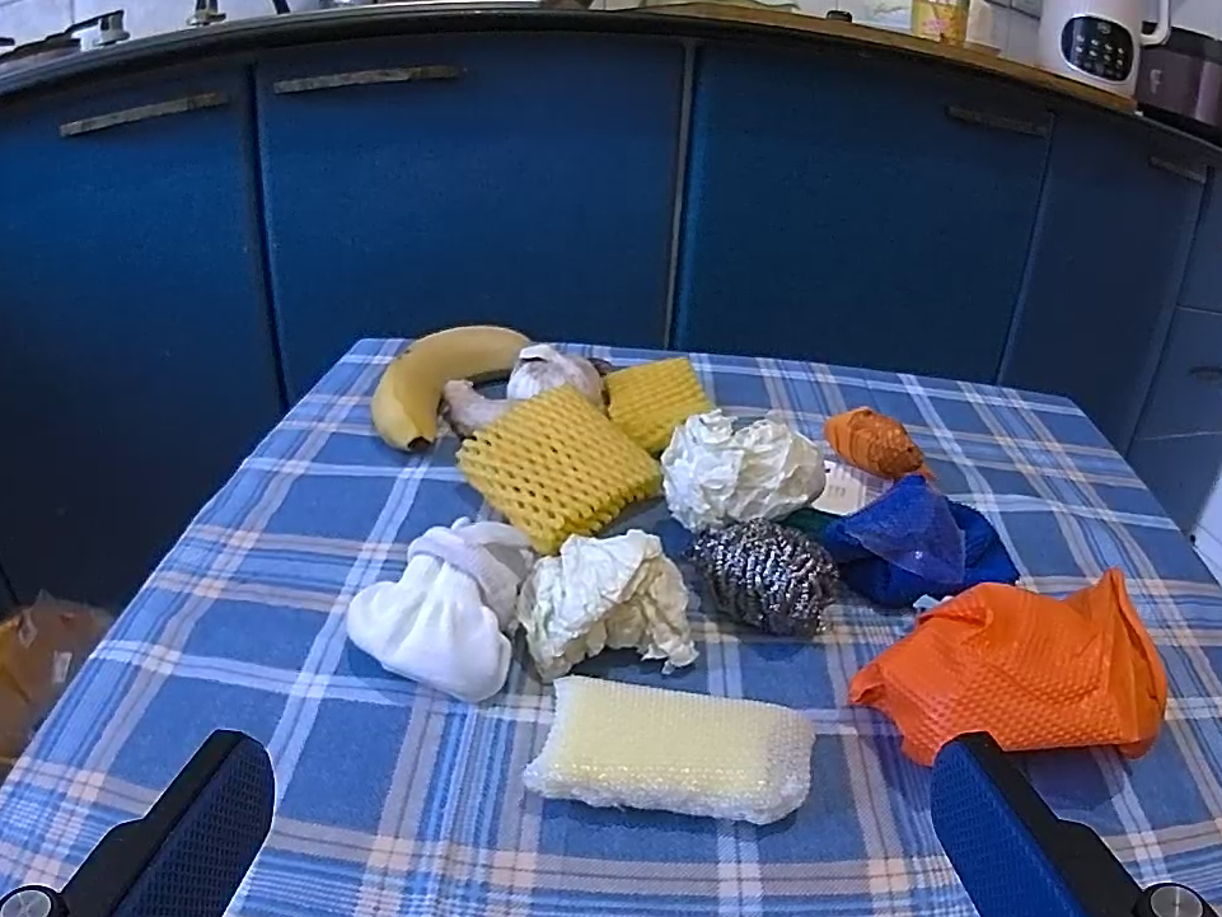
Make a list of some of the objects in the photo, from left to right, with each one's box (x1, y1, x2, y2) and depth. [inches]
1. white cloth: [346, 520, 534, 702], 10.4 in
2. banana: [371, 326, 530, 450], 16.3 in
3. yellow sponge: [457, 385, 661, 555], 14.4 in
4. crumpled white paper: [519, 530, 697, 680], 10.6 in
5. yellow sponge: [524, 675, 814, 824], 9.2 in
6. yellow sponge: [605, 357, 713, 454], 17.6 in
7. crumpled white paper: [661, 411, 827, 533], 12.5 in
8. steel wool scrubber: [689, 520, 837, 636], 11.4 in
9. blue plastic bag: [819, 476, 1019, 608], 12.5 in
10. orange plastic bag: [849, 570, 1167, 766], 8.9 in

